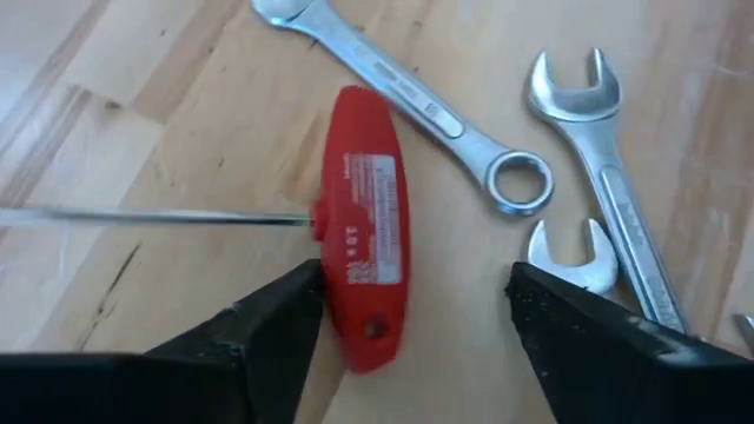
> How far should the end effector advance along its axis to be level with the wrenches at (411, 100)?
about 0.030 metres
